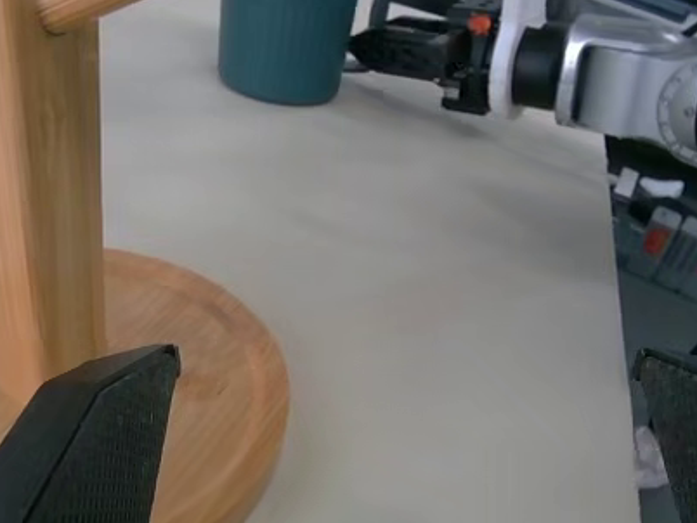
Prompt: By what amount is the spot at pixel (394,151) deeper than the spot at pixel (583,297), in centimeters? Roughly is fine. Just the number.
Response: 9

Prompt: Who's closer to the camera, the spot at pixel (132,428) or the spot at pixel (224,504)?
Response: spot at pixel (132,428)

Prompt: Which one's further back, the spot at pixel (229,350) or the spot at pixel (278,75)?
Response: spot at pixel (278,75)

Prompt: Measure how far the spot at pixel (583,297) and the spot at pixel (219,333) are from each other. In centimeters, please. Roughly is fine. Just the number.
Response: 17

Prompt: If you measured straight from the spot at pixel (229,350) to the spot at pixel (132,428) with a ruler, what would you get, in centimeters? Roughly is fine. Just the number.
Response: 12

